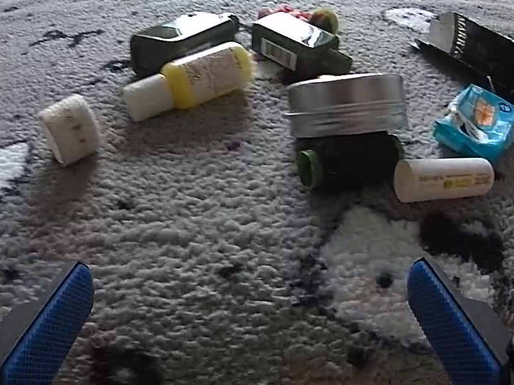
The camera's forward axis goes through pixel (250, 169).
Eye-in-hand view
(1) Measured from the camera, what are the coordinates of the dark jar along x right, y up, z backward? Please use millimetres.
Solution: [44, -4, -183]
